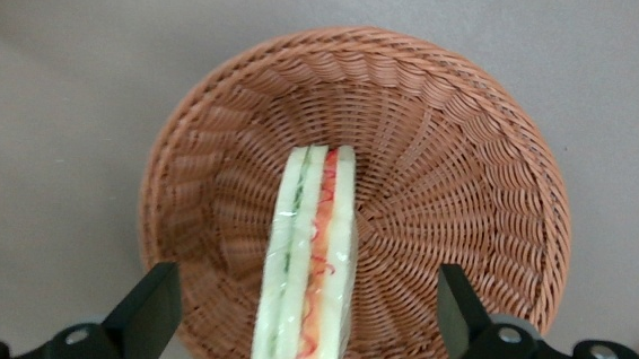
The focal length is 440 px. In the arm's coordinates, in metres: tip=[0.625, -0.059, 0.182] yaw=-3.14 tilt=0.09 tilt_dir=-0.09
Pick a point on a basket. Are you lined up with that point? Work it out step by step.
Basket: at (461, 183)
Spot straight below the gripper: (343, 178)
Error right in the picture ≈ 0.084 m
Error up in the picture ≈ -0.013 m
Picture right, in the arm's axes = (cos(yaw), sin(yaw)) = (cos(-3.14), sin(-3.14)) = (-1.000, -0.002)
Picture up, in the arm's axes = (-sin(yaw), cos(yaw)) = (0.002, -1.000)
Move = error right × picture right + error up × picture up = 0.084 × (-1.000, -0.002) + (-0.013) × (0.002, -1.000) = (-0.084, 0.013) m
Goal = tip + move = (0.625, -0.059) + (-0.084, 0.013) = (0.541, -0.046) m
Distance to move = √((-0.084)² + 0.013²) = 0.085 m
Lined up (within 0.02 m)? 0.085 ≥ 0.02, so no
